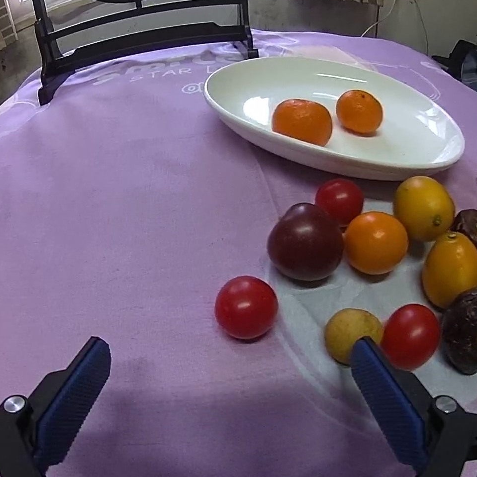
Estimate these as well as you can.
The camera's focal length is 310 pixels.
Is the x-value of the small red tomato at column 246, row 305 larger than that of the small beige fruit at column 348, row 325 in the image?
no
After rotating the photo 90 degrees clockwise, is the small beige fruit at column 348, row 325 lower or higher than the small red tomato at column 246, row 305?
lower
Does dragging the white plate at column 418, row 139 rightward take it away from the middle of the image?
yes
